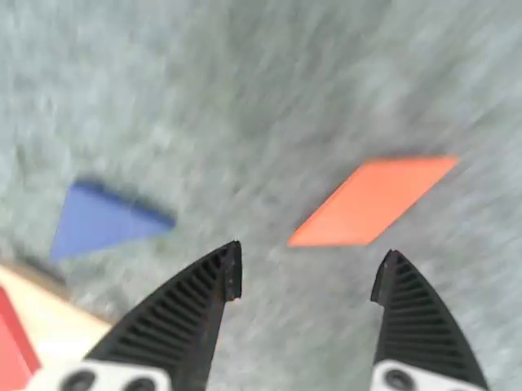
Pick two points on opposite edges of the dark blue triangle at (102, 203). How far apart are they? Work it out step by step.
Actual size: about 3.1 cm
Edges: (96, 180), (114, 245)
Size in the image = sqrt((114 - 96)^2 + (245 - 180)^2) = 67 px
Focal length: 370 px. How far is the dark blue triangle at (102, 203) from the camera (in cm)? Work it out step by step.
Depth = focal length * actual size / size in the image = 370 * 3.1 / 67 = 17.1 cm
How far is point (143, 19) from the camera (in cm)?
15.1
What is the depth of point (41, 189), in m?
0.175
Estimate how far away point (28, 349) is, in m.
0.198
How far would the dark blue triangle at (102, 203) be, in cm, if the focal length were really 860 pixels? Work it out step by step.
Depth = focal length * actual size / size in the image = 860 * 3.1 / 67 = 39.8 cm
